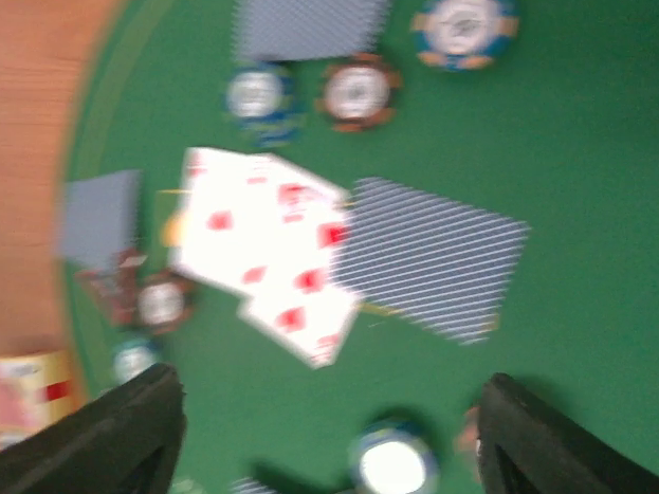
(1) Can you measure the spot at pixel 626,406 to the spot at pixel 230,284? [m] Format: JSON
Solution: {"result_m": 0.216}
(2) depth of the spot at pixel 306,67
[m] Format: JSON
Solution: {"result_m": 0.239}
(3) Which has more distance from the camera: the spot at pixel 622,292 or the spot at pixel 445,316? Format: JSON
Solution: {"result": "spot at pixel 445,316"}
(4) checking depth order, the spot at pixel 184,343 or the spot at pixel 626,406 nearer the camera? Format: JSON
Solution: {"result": "spot at pixel 626,406"}
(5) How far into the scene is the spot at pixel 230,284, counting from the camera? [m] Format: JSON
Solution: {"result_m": 0.267}
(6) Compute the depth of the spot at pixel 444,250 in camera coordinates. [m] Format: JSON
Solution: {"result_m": 0.204}
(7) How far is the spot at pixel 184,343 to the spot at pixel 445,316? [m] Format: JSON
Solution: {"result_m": 0.181}
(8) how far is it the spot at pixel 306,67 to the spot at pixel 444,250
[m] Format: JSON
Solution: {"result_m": 0.132}
